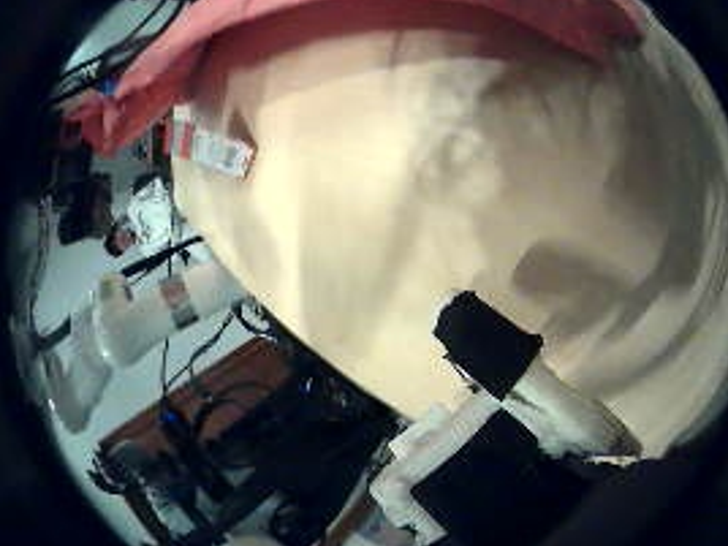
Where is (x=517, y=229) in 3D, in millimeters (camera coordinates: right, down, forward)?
(65, -18, 72)

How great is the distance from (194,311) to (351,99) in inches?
14.97

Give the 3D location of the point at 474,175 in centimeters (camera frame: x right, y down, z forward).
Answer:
(4.6, -4.2, 7.4)

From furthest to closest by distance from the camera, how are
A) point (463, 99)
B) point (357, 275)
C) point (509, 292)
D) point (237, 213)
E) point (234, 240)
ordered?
point (234, 240)
point (237, 213)
point (357, 275)
point (509, 292)
point (463, 99)

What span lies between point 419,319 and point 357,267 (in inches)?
2.03

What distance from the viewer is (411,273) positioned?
112 millimetres

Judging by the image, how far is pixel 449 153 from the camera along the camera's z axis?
0.08 meters

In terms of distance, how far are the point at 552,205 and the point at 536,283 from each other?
1.41 inches

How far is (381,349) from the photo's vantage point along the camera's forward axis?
15.3cm

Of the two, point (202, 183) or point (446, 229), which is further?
point (202, 183)

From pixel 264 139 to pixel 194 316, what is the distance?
315 mm

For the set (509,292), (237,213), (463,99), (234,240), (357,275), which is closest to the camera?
(463,99)

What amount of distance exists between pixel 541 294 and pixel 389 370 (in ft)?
0.41

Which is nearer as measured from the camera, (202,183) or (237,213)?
(237,213)

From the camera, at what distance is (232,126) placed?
0.17m

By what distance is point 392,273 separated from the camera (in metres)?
0.12

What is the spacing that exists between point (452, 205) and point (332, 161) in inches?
2.97

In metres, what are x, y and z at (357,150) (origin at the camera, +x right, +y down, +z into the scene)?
(-0.005, -0.067, 0.101)

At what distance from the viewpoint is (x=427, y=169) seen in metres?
0.09

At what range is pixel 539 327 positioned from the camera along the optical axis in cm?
7.9

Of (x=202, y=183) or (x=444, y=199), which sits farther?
(x=202, y=183)

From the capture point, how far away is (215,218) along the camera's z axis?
27.3 centimetres

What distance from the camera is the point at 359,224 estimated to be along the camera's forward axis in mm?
120
